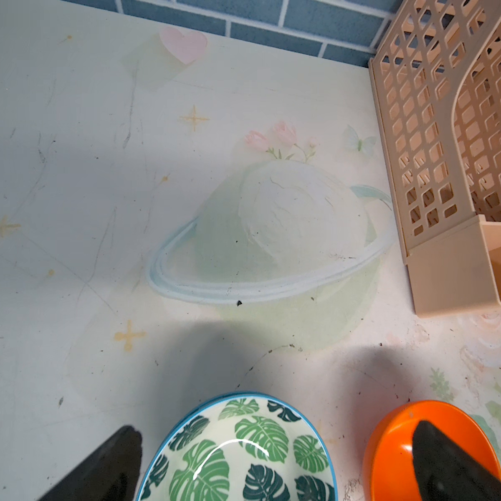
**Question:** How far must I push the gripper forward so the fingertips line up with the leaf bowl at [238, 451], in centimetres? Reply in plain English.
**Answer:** Moving straight along its axis, the tool tip reaches the level of the leaf bowl at [238, 451] after 6.7 cm.

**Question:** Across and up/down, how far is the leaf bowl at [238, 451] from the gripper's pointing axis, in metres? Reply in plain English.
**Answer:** To center the leaf bowl at [238, 451] on the tool axis, the gripper moves 0.029 m left and 0.124 m down.

